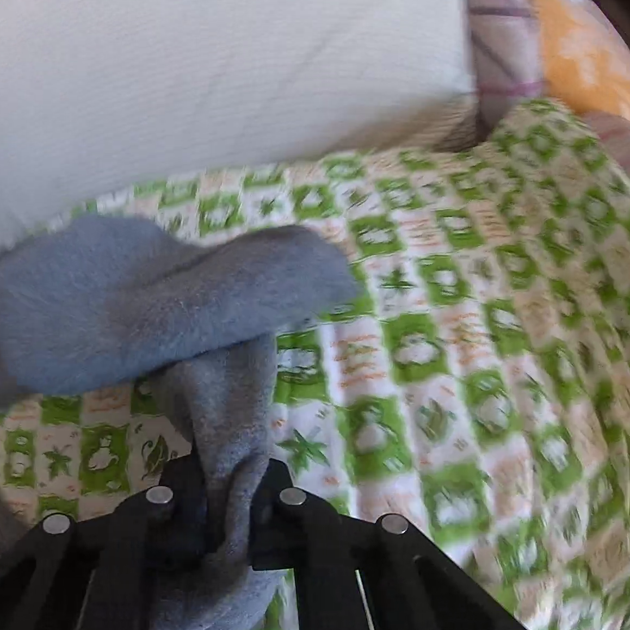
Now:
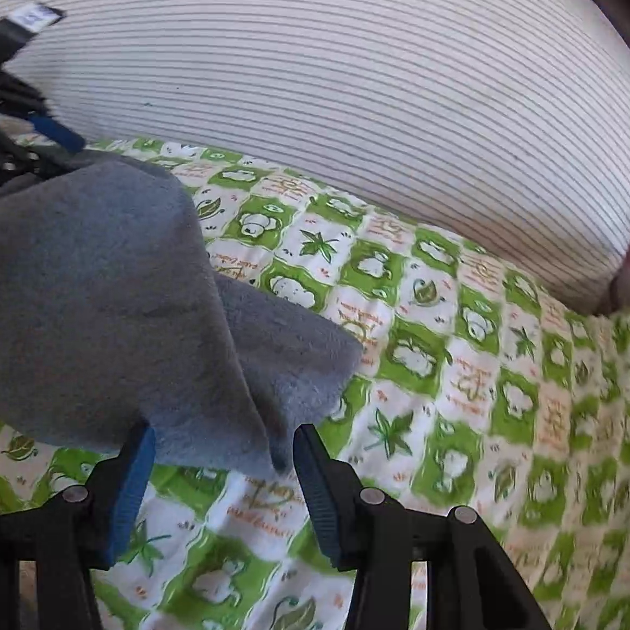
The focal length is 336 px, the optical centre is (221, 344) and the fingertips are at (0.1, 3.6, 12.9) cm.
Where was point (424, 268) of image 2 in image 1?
[343, 183]
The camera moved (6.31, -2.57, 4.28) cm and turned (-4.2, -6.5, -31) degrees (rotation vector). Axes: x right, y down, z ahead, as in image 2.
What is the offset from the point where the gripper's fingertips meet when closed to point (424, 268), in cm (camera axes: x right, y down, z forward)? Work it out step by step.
Match in image 1: (343, 183)
Lens distortion: too large to triangulate
Estimated depth ≈ 18.9 cm
Right of the camera ≈ 13.4 cm
Down from the camera ≈ -5.0 cm
Offset = (right, down, depth) − fingertips = (13.4, -5.0, 18.9) − (0.1, 3.6, 12.9) = (13.3, -8.6, 6.0) cm
Between the fingers? no
